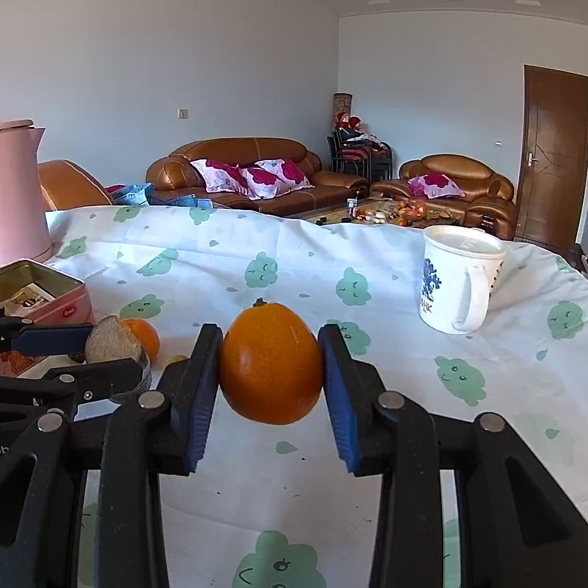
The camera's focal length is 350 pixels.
Side to side, the width of the orange near column 270, row 361 is about three centimetres.
The camera depth at the mug near column 461, row 261 is twenty-nine centimetres.
